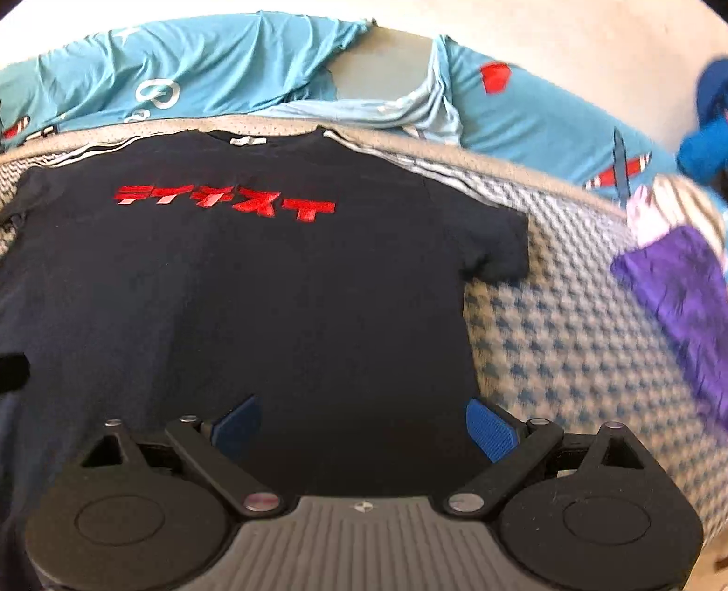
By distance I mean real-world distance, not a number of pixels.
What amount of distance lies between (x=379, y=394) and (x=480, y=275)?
0.147 m

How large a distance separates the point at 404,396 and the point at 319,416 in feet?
0.162

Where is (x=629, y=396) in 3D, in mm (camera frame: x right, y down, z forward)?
(229, 82, 225)

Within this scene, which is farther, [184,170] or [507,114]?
[507,114]

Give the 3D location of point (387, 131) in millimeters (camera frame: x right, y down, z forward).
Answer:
(31, -217, 422)

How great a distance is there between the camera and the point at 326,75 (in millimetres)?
385

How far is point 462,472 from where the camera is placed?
164 mm

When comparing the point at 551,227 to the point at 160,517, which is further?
the point at 551,227

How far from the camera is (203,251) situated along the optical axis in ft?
0.789

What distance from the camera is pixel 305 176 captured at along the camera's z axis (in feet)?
1.058

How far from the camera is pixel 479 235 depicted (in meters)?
0.300

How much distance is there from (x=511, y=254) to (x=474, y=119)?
10.12 inches

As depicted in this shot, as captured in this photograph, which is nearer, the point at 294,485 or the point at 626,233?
the point at 294,485

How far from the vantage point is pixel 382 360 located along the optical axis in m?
0.205

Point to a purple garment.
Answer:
(682, 316)

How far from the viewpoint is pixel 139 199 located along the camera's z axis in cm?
27.0

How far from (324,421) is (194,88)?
17.68 inches

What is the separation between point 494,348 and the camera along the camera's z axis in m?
0.238
